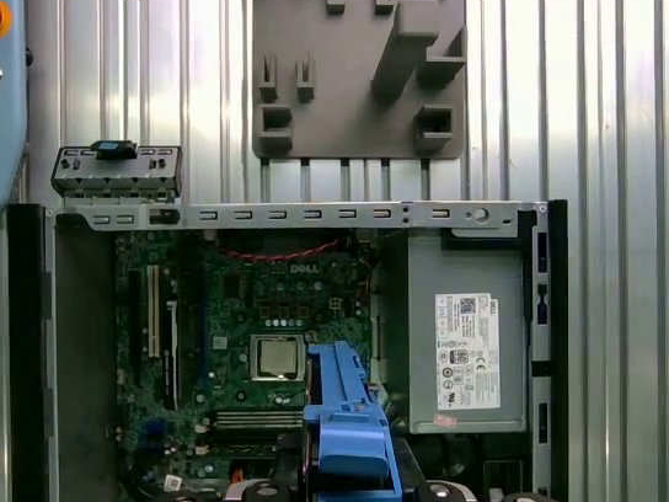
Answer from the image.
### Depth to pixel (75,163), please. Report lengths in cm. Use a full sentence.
From where the picture was taken, pixel (75,163) is about 33.8 centimeters away.

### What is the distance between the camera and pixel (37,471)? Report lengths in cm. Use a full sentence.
In camera coordinates, pixel (37,471) has a depth of 29.7 centimeters.

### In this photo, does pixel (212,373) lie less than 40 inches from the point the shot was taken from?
yes

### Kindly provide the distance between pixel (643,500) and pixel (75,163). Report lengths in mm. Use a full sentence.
The actual distance between pixel (643,500) and pixel (75,163) is close to 609 millimeters.

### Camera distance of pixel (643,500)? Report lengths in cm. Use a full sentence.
The depth of pixel (643,500) is 49.5 centimeters.

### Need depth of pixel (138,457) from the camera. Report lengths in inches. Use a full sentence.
From the lens, pixel (138,457) is about 17.4 inches away.

